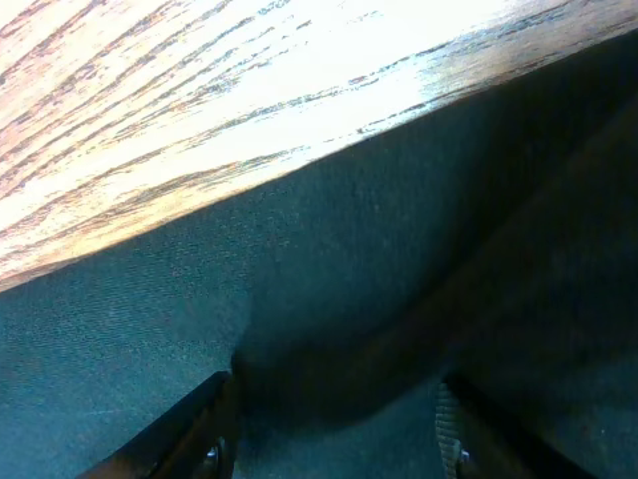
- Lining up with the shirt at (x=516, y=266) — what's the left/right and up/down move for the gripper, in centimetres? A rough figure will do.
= 4 to the right; 3 up
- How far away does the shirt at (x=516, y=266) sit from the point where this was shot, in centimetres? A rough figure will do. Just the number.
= 9
